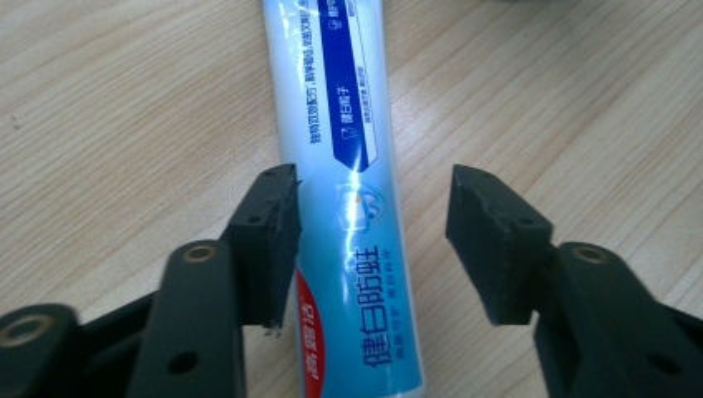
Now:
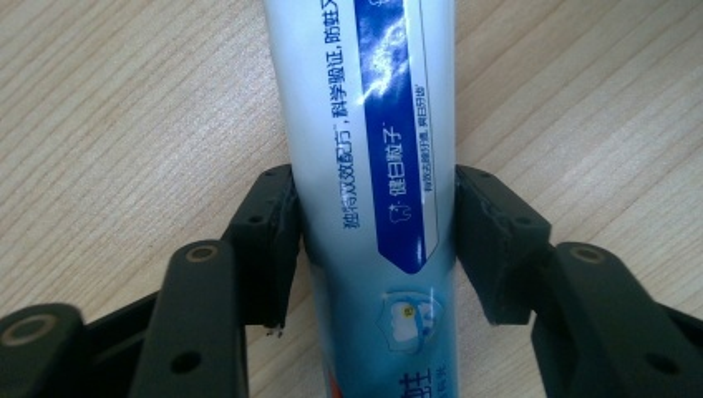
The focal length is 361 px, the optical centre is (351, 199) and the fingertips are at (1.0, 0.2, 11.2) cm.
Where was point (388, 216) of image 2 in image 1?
[340, 135]
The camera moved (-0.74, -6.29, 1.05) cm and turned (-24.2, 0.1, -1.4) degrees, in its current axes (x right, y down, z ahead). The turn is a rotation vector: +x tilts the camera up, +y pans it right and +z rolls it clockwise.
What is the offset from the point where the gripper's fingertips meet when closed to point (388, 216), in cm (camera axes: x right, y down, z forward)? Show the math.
Match in image 1: (340, 135)
Lens distortion: small
Without the rotation = (340, 135) rotated by (24.2, -0.1, 1.4) degrees = (341, -47)
Disparity in y = -47 − 216 = -263 px
Pixels from centre = -47 − 199 = -246 px
Depth = (focal length × move down − pixels from centre × move ahead) ÷ disparity = (361 × (-6.29) − (-246) × 1.05) ÷ (-263) = (-2270.69 − (-258.3)) ÷ (-263) = -2012.39 ÷ (-263) = 7.7 cm
Right of the camera = (x − centre x) × depth ÷ focal length = (388 − 351) × 7.7 ÷ 361 = 0.8 cm
Down from the camera = (y − centre y) × depth ÷ focal length = (216 − 199) × 7.7 ÷ 361 = 0.4 cm
Offset = (right, down, depth) − fingertips = (0.8, 0.4, 7.7) − (1.0, 0.2, 11.2) = (-0.2, 0.2, -3.5) cm
Would closing now pinch that exact spot? maybe
